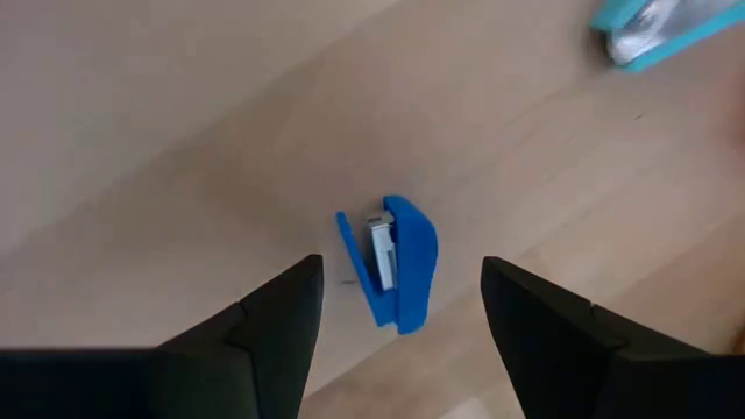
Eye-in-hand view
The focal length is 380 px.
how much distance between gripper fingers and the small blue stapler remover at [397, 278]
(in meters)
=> 0.003 m.
